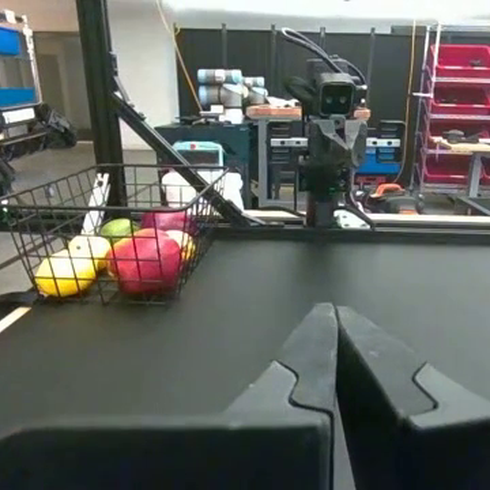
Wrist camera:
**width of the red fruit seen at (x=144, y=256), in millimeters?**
About 80 millimeters, judging by the image.

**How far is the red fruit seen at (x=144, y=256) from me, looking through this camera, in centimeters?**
It's about 51.2 centimeters away.

